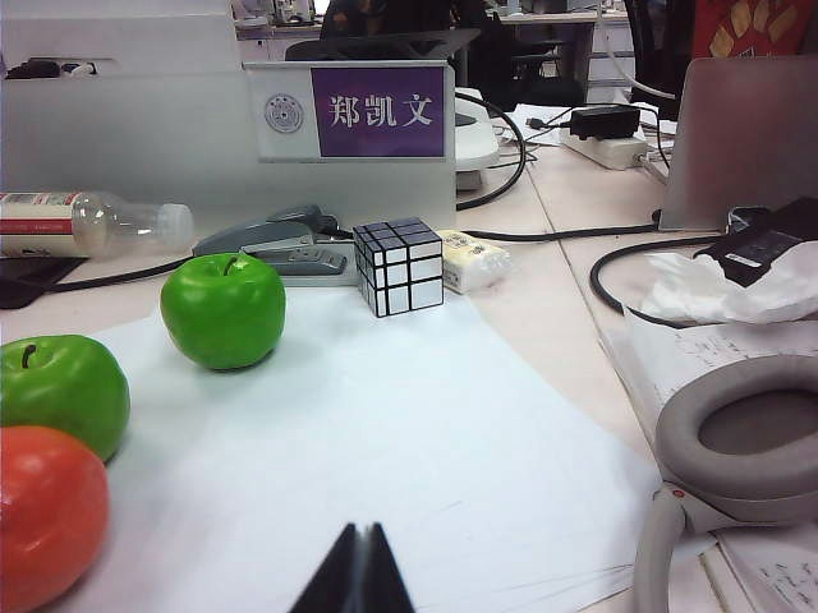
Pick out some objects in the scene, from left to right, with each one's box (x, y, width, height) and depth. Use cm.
- green apple: [0, 335, 130, 126], 29.1 cm
- clear plastic bottle: [0, 192, 194, 66], 54.6 cm
- green apple: [161, 253, 125, 117], 36.9 cm
- gray stapler: [193, 206, 165, 80], 52.4 cm
- purple name plate: [312, 66, 133, 91], 53.8 cm
- mirror puzzle cube: [353, 217, 91, 100], 44.6 cm
- yellow wrapped eraser: [437, 230, 73, 64], 48.1 cm
- white power strip: [560, 128, 88, 42], 77.9 cm
- black power adapter: [569, 105, 70, 35], 78.4 cm
- gray headphones: [634, 355, 184, 258], 27.5 cm
- white crumpled tissue: [640, 241, 178, 83], 44.7 cm
- silver laptop: [660, 55, 158, 175], 54.7 cm

